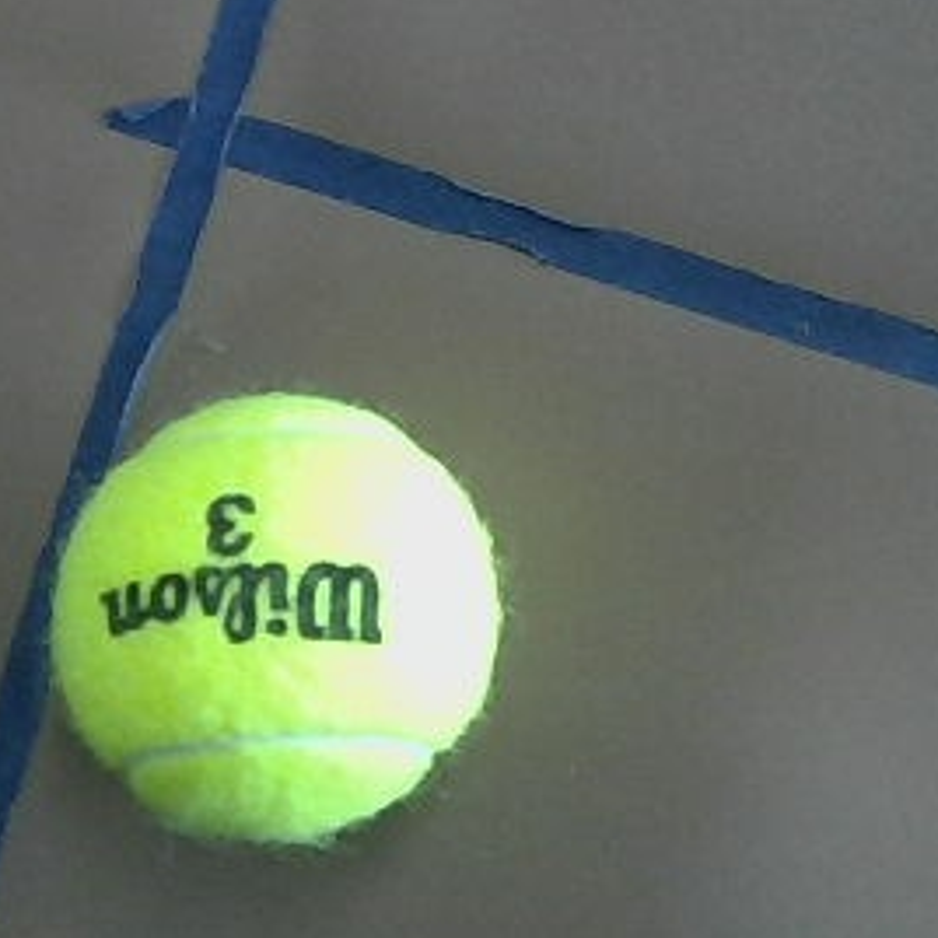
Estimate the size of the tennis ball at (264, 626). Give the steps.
Actual span ≈ 6.4 cm
Edges: (119, 772), (431, 460)
Span in the image = √((431 − 119)² + (772 − 460)²) = 441 px
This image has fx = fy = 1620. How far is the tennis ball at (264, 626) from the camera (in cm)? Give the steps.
Depth = focal length × actual span / span in the image = 1620 × 6.4 / 441 = 23.5 cm
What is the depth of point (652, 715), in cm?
29.2
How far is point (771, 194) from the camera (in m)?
0.293
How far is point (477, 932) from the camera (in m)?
0.292
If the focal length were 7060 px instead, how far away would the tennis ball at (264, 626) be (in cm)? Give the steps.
Depth = focal length × actual span / span in the image = 7060 × 6.4 / 441 = 102.5 cm
